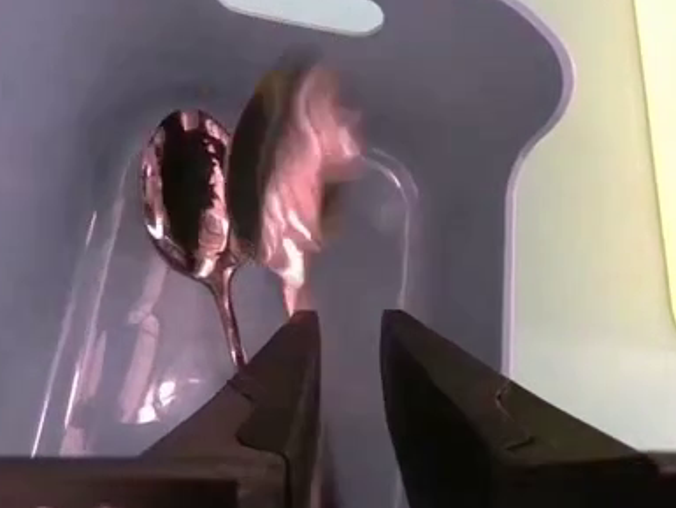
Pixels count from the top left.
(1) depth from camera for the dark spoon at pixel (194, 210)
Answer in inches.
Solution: ~7.0 in
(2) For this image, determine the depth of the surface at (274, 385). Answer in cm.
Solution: ~7.3 cm
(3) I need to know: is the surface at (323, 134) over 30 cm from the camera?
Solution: no
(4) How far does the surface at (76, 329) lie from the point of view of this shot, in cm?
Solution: ~17.7 cm
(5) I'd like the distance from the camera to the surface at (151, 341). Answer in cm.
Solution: ~18.2 cm
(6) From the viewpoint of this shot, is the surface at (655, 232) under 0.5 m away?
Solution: yes
